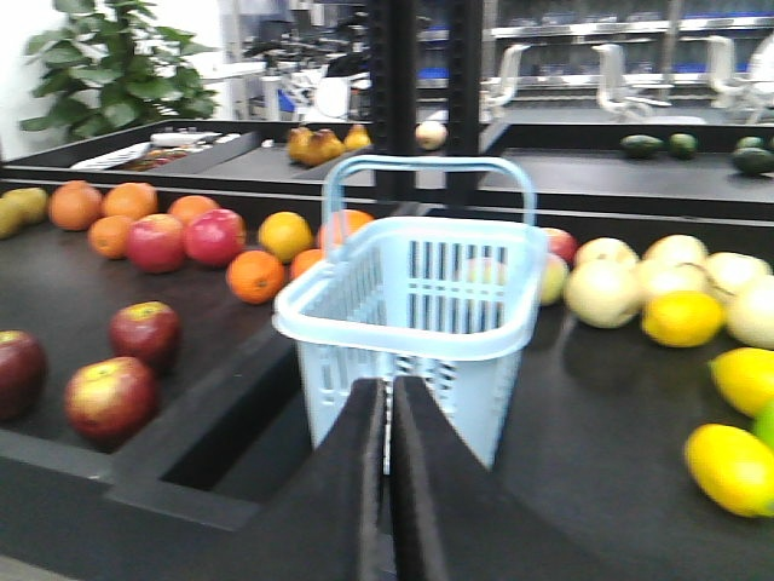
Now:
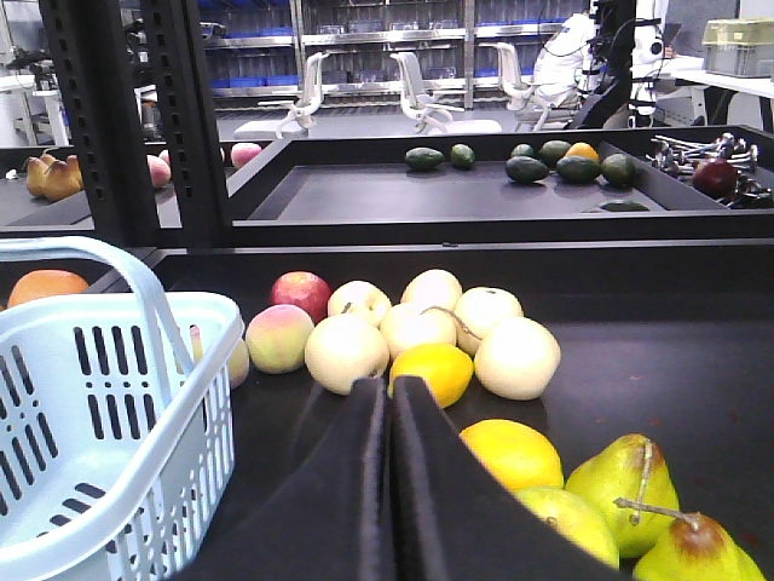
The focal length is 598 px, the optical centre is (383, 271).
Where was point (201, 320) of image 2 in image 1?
[510, 243]
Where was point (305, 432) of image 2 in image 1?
[569, 348]
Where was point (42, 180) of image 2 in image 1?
[301, 149]
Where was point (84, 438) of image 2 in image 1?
[403, 326]
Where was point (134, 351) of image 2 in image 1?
[452, 263]
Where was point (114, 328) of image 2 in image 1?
[441, 244]
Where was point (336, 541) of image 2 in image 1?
on the gripper
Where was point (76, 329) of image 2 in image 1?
[412, 242]
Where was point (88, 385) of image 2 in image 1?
[411, 286]
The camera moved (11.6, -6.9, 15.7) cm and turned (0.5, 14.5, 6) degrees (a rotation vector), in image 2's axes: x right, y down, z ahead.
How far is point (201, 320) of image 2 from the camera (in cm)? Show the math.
Match in image 1: (510, 243)
Lens distortion: small
Corrected for the turn = (510, 243) rotated by (-0.5, -14.5, -6) degrees = (354, 244)
Shift in x = 354 - 201 = 153 px
Pixels from centre = 354 - 383 = -29 px
Depth = (focal length * move right - pixels from centre * move ahead) / shift = (598 * 11.6 - (-29) * 15.7) / 153 = (6936.8 - (-455.3)) / 153 = 7392.1 / 153 = 48.3 cm
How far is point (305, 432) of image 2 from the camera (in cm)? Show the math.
Match in image 1: (569, 348)
Lens distortion: small
Corrected for the turn = (569, 348) rotated by (-0.5, -14.5, -6) degrees = (419, 338)
Shift in x = 419 - 305 = 114 px
Pixels from centre = 419 - 383 = 36 px
Depth = (focal length * move right - pixels from centre * move ahead) / shift = (598 * 11.6 - 36 * 15.7) / 114 = (6936.8 - 565.2) / 114 = 6371.6 / 114 = 55.9 cm
